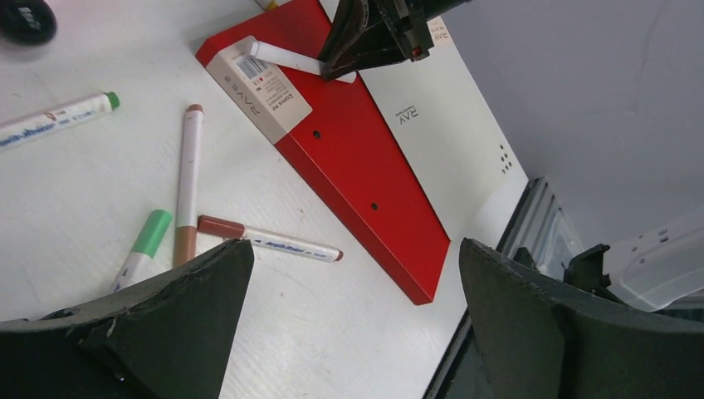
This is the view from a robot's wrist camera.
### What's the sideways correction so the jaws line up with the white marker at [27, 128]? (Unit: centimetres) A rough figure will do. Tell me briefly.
About 18 centimetres to the left, I think.

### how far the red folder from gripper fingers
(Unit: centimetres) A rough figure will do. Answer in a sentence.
The fingertips are 20 centimetres from the red folder.

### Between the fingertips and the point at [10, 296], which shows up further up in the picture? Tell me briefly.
The fingertips are further up in the picture.

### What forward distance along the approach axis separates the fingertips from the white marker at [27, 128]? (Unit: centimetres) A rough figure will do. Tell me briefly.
Roughly 8 centimetres.

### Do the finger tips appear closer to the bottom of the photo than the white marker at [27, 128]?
Yes.

